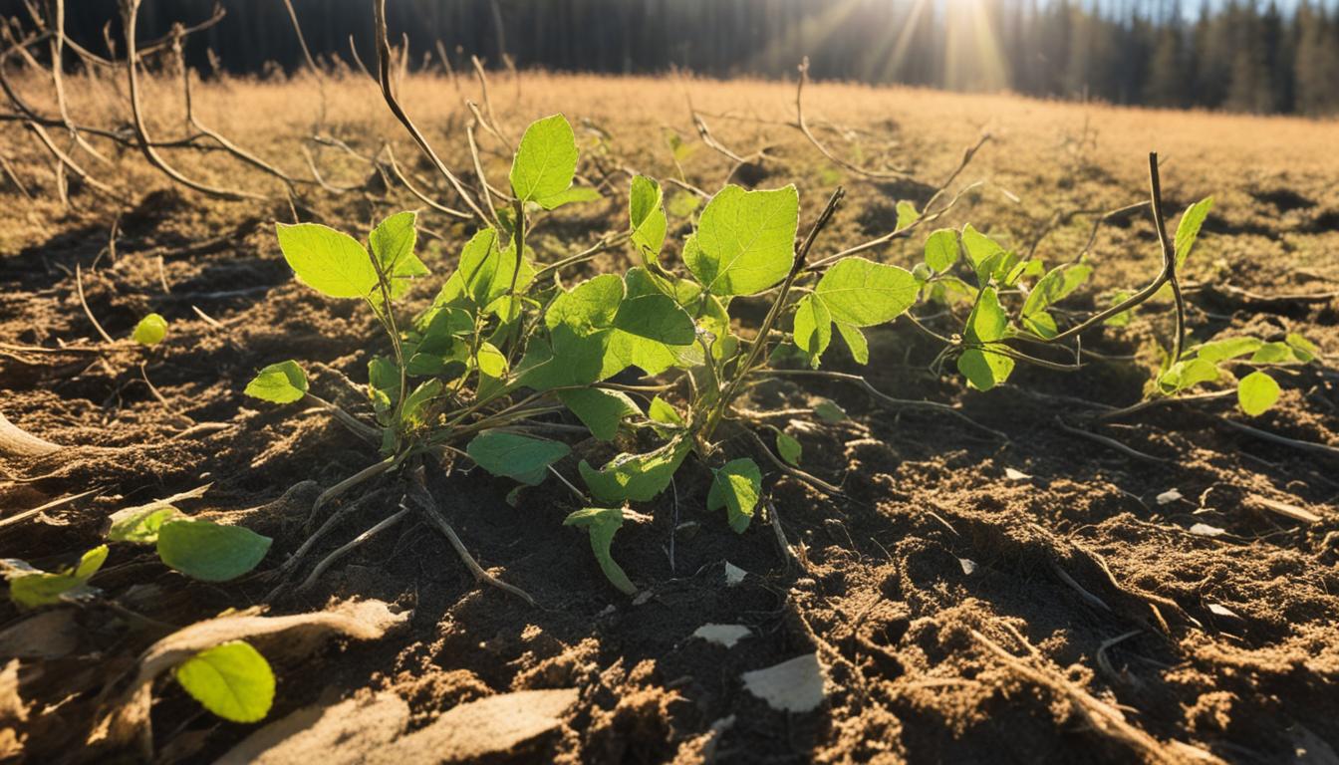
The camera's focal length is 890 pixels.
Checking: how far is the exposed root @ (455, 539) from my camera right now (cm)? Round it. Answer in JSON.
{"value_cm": 42}
